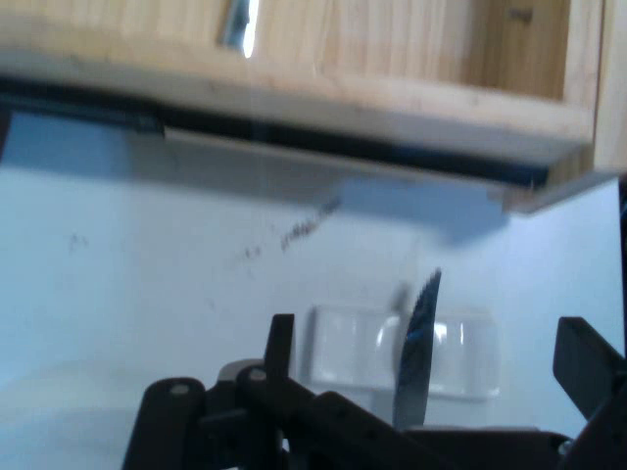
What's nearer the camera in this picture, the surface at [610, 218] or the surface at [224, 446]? the surface at [224, 446]
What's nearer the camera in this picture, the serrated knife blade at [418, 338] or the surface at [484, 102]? the surface at [484, 102]
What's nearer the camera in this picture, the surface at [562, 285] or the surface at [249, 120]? the surface at [249, 120]
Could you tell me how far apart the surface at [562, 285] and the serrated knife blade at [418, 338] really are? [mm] 101 mm
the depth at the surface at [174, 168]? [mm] 346 mm
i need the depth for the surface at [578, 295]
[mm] 350 mm
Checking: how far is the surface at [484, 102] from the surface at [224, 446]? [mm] 180 mm
